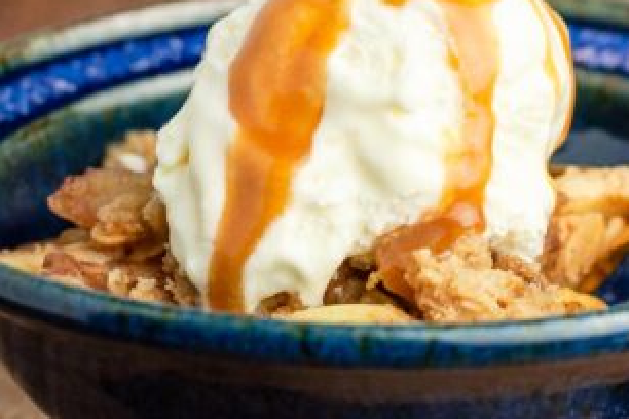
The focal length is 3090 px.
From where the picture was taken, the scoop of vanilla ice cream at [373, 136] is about 50.5 centimeters away.
